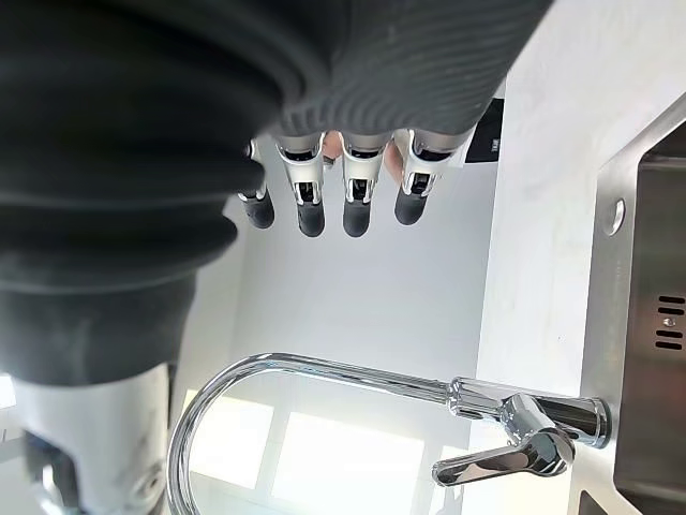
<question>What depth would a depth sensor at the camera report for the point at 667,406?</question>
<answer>29.9 centimetres.</answer>
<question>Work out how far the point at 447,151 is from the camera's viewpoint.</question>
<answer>13.8 centimetres.</answer>
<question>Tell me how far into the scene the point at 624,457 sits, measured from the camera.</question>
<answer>30.5 centimetres.</answer>
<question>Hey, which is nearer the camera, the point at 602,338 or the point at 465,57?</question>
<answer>The point at 465,57.</answer>
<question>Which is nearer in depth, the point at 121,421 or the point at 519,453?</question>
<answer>The point at 121,421.</answer>
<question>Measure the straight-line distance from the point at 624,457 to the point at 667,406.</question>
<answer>6.0 centimetres.</answer>
